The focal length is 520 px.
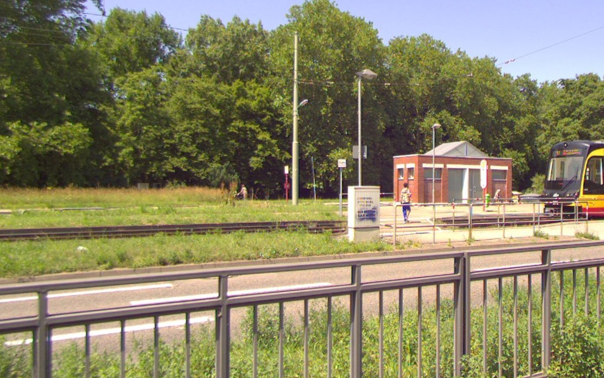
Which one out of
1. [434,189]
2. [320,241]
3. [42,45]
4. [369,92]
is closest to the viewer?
[320,241]

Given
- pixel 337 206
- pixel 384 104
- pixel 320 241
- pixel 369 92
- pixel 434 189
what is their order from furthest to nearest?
pixel 384 104 > pixel 369 92 > pixel 434 189 > pixel 337 206 > pixel 320 241

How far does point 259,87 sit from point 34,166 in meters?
22.9

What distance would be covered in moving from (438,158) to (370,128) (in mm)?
31676

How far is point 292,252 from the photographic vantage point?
1144 cm

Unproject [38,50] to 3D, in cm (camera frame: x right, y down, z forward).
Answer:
(-2090, -1073, 4490)

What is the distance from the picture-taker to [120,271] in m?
10.1

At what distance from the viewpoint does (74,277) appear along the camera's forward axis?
9.65 meters

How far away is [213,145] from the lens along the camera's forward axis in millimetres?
52050

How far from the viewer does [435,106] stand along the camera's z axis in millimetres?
72651

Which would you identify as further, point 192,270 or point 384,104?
point 384,104

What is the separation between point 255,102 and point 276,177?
1129 cm

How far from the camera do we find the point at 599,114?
57475 millimetres

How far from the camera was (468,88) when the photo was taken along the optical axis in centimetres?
7406

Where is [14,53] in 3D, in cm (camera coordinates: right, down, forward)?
(-2071, -958, 4104)

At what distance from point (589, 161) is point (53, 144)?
38580 mm

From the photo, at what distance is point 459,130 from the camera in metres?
66.3

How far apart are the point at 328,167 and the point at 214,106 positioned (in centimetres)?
1387

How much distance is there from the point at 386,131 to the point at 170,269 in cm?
6988

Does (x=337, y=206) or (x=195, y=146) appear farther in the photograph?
(x=195, y=146)

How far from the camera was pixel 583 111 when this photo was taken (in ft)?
188

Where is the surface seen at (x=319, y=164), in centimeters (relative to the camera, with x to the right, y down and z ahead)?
(195, -255, 5559)

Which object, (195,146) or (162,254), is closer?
(162,254)
